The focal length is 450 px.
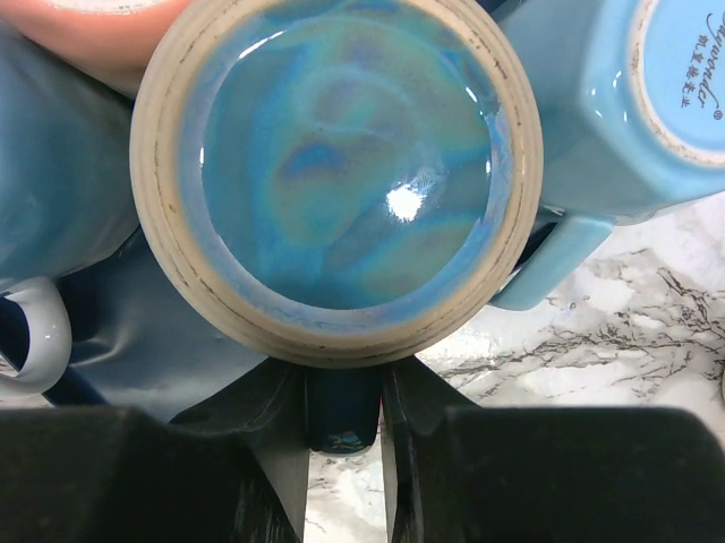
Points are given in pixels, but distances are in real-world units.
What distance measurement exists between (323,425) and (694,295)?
0.217 m

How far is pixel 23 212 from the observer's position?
0.107 m

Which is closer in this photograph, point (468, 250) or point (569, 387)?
point (468, 250)

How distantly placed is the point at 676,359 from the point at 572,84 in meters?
0.206

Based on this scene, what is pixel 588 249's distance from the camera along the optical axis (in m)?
0.131

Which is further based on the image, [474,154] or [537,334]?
[537,334]

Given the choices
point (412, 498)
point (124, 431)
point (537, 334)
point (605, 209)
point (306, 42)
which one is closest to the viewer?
point (124, 431)

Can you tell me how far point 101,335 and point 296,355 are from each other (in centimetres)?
14.7

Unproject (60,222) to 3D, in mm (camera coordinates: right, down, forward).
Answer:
(-85, -14, 122)

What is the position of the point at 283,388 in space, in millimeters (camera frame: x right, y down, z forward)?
(-17, 23, 90)

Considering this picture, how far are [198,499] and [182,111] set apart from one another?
0.066m

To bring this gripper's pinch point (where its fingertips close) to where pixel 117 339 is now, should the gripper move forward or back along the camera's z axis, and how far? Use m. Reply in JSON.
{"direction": "forward", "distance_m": 0.049}

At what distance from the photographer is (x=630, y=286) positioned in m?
0.223

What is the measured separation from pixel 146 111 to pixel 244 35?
23mm

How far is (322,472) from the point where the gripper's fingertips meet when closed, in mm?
113

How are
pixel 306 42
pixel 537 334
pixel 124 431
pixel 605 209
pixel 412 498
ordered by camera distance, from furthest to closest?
pixel 537 334, pixel 605 209, pixel 306 42, pixel 412 498, pixel 124 431

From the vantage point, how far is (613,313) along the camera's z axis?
0.225 m

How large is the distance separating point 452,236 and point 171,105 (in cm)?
5.9

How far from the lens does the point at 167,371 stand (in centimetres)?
20.3

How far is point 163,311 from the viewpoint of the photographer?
19.8 centimetres

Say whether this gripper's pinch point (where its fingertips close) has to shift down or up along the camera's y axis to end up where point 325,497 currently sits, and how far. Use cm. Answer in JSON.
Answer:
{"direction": "down", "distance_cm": 9.6}

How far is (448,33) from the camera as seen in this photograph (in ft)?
0.283

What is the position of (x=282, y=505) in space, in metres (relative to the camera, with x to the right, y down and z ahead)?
(-0.016, 0.045, 0.086)

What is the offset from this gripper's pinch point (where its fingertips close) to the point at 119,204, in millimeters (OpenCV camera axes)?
(-80, -44, 6)

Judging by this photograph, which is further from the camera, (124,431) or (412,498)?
(412,498)

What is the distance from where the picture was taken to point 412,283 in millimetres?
93

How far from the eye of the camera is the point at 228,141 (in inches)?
3.36
